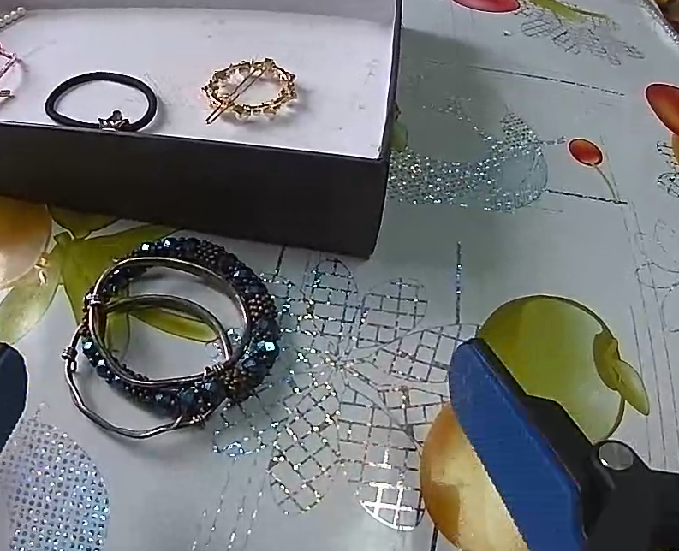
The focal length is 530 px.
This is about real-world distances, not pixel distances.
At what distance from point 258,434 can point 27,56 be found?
245 millimetres

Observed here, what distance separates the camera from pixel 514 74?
0.807 feet

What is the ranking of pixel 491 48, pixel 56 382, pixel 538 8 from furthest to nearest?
pixel 538 8, pixel 491 48, pixel 56 382

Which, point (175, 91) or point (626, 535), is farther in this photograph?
point (175, 91)

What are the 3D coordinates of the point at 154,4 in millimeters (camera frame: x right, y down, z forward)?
(-105, -160, 268)

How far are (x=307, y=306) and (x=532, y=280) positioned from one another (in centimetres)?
7.6

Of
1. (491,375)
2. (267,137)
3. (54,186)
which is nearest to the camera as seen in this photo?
(491,375)

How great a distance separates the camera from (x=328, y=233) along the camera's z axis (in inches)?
6.44

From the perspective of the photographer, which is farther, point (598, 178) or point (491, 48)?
point (491, 48)

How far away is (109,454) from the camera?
0.127 metres

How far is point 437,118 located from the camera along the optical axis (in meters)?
0.219

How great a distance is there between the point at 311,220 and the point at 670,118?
0.215 meters

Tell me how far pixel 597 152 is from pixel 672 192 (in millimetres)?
41

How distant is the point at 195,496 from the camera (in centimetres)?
12.3

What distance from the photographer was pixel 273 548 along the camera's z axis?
0.118m

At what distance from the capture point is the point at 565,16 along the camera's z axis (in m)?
0.297

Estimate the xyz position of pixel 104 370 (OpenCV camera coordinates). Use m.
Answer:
(-0.065, 0.029, 0.137)

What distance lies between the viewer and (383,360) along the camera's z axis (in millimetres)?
151

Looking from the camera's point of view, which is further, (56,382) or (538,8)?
(538,8)

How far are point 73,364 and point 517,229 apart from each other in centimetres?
15.5

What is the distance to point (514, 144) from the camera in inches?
8.36

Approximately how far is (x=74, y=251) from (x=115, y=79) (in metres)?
0.102

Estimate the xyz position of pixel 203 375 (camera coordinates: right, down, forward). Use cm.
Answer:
(-3.6, 2.7, 13.7)
